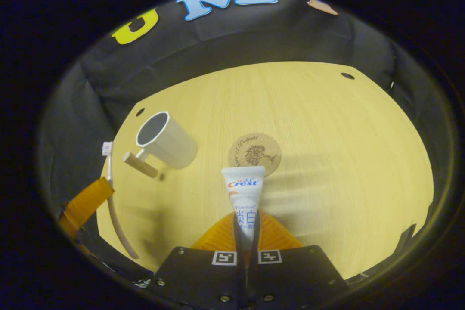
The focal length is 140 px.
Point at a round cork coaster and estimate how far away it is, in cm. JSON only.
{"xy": [255, 151], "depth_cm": 23.7}
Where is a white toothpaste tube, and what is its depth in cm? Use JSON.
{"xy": [244, 178], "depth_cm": 15.0}
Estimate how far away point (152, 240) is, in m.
0.192
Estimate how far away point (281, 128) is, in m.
0.255
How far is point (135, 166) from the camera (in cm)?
17.8
